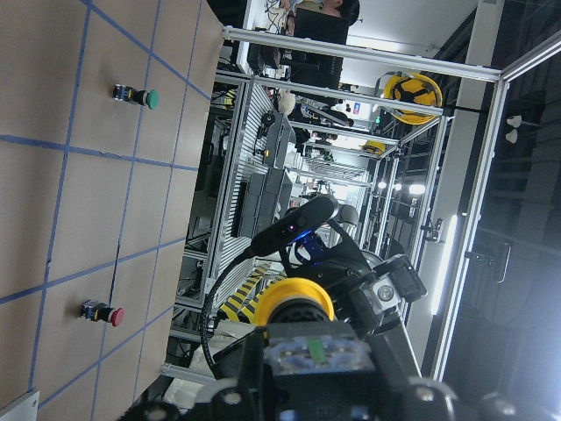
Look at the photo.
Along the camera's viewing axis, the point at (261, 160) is 99.4 inches out.
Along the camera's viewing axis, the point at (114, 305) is 38.4 inches out.
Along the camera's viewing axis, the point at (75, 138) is 27.7 inches out.
